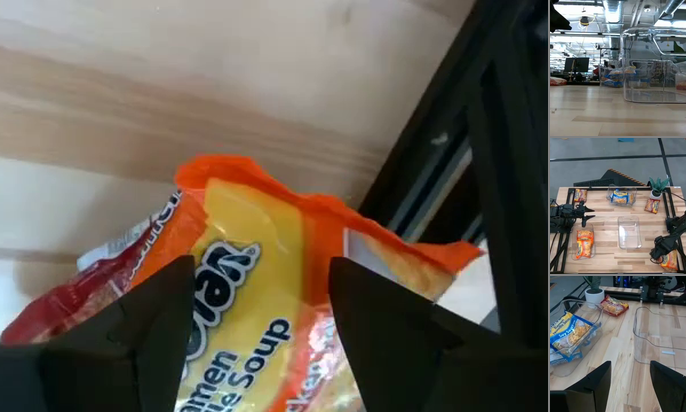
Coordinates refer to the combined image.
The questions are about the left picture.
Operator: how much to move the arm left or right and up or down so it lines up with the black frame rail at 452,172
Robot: 90 millimeters to the right and 11 millimeters up to line up with the black frame rail at 452,172.
